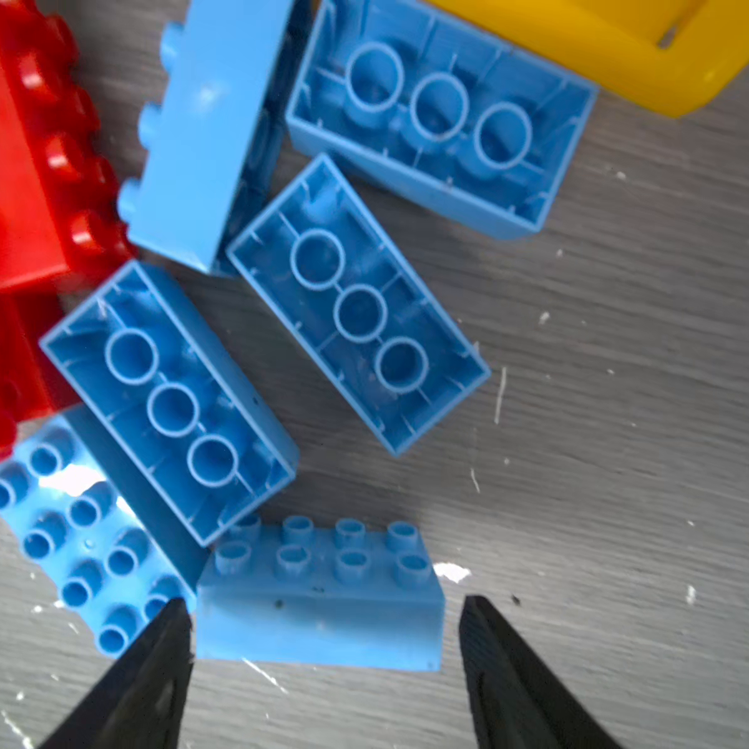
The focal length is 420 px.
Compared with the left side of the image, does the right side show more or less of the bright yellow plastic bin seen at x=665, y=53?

more

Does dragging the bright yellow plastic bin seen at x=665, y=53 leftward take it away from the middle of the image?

no

